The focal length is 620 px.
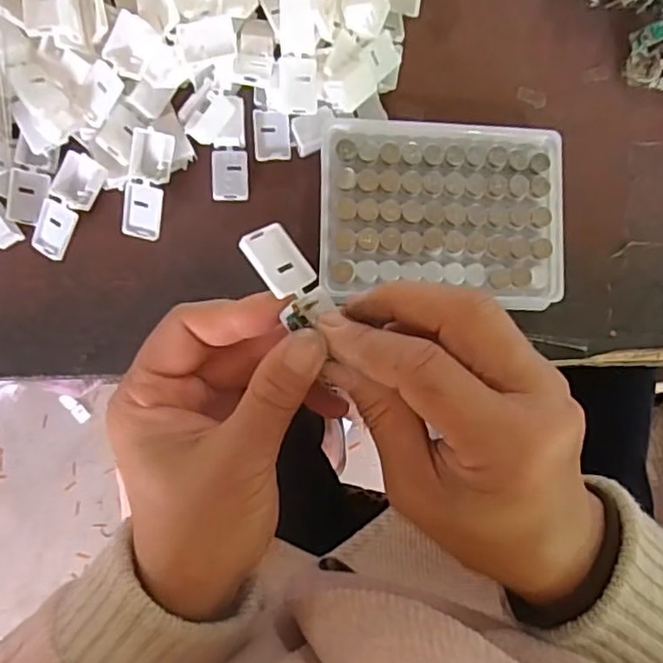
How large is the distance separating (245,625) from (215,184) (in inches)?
8.79

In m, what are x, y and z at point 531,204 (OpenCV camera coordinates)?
(0.108, -0.069, 0.335)

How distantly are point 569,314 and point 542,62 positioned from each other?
15.4cm

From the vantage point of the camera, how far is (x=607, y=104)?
372 millimetres

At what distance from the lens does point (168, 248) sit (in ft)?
1.11

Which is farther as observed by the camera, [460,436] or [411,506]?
[411,506]

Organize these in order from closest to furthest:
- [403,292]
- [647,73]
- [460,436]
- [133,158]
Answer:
[460,436], [403,292], [133,158], [647,73]

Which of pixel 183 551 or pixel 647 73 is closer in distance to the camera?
pixel 183 551

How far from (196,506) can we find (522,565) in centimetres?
12.2

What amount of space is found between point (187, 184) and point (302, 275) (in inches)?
5.50

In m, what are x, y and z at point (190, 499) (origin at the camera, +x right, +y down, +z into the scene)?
(-0.051, 0.062, 0.227)

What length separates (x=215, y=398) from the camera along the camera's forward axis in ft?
0.83

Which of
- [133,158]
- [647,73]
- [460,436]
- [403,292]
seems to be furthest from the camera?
[647,73]

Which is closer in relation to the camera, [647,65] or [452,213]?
[452,213]

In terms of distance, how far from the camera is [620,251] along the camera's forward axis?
1.182ft

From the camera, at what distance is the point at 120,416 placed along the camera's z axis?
233mm

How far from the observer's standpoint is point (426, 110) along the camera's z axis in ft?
1.20

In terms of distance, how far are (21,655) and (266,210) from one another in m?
0.24

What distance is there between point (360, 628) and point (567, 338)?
205 millimetres

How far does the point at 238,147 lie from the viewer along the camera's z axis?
351mm

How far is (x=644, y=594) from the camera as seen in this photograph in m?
0.23

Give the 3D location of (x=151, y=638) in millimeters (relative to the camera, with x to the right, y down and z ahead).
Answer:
(-68, 117, 234)

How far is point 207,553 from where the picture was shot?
0.23 meters
